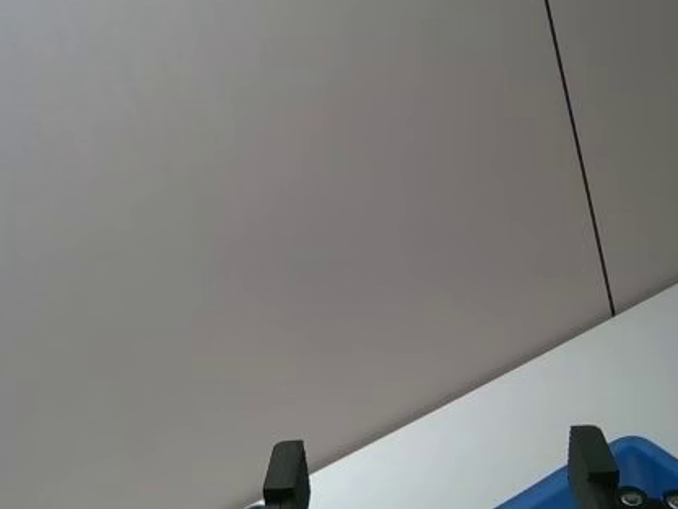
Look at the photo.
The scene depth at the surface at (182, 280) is 530 millimeters.
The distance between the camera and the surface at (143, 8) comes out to 484 millimeters.
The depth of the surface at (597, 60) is 604 millimeters.
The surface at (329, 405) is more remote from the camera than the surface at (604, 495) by 433 millimeters.
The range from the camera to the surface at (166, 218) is 517 millimeters.
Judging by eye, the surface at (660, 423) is 487 millimeters from the camera.
